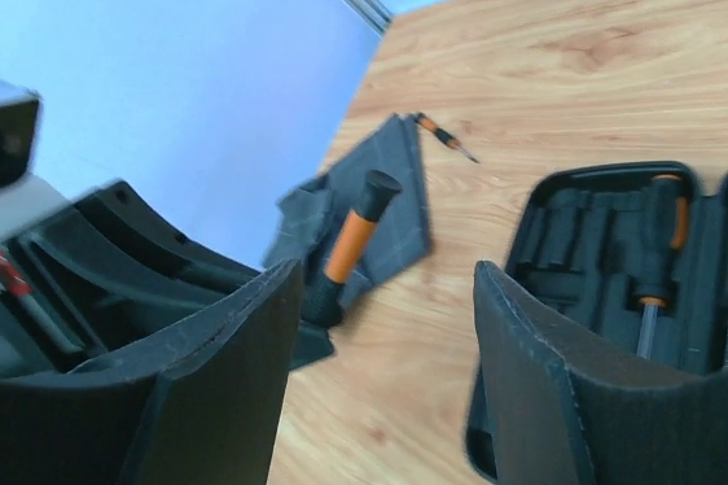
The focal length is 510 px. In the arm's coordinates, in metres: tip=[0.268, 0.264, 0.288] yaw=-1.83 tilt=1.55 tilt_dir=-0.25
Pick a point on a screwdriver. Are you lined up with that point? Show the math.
Screwdriver: at (663, 227)
Spot straight below the gripper: (679, 452)
Offset right in the picture ≈ 0.044 m, after correcting for the viewing angle (in raw pixels, the point is left of the landing spot)
Offset up in the picture ≈ 0.133 m
Picture right, in the arm's axes = (cos(yaw), sin(yaw)) = (cos(-1.83), sin(-1.83)) = (-0.256, -0.967)
Picture up, in the arm's axes = (-sin(yaw), cos(yaw)) = (0.967, -0.256)
Move = offset right × picture right + offset up × picture up = 0.044 × (-0.256, -0.967) + 0.133 × (0.967, -0.256) = (0.117, -0.077) m
New position = tip + move = (0.268, 0.264) + (0.117, -0.077) = (0.385, 0.187) m
Distance to move = √(0.117² + (-0.077)²) = 0.140 m
Lined up (within 0.02 m)? 0.140 ≥ 0.02, so no
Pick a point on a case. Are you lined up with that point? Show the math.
Case: at (574, 253)
Spot straight below the gripper: (679, 452)
Offset right in the picture ≈ -0.027 m
Offset up in the picture ≈ 0.149 m
Picture right, in the arm's axes = (cos(yaw), sin(yaw)) = (cos(-1.83), sin(-1.83)) = (-0.256, -0.967)
Picture up, in the arm's axes = (-sin(yaw), cos(yaw)) = (0.967, -0.256)
Move = offset right × picture right + offset up × picture up = -0.027 × (-0.256, -0.967) + 0.149 × (0.967, -0.256) = (0.151, -0.012) m
New position = tip + move = (0.268, 0.264) + (0.151, -0.012) = (0.419, 0.252) m
Distance to move = √(0.151² + (-0.012)²) = 0.151 m
Lined up (within 0.02 m)? 0.151 ≥ 0.02, so no
